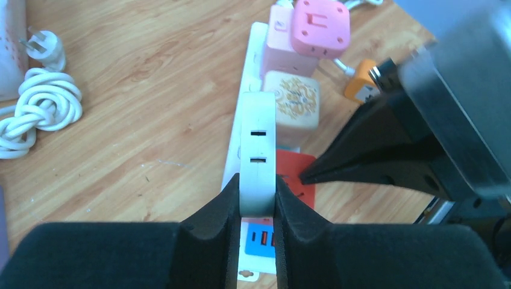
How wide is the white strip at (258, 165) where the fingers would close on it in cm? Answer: 1.6
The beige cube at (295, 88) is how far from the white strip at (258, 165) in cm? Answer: 14.7
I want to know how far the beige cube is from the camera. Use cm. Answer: 24.6
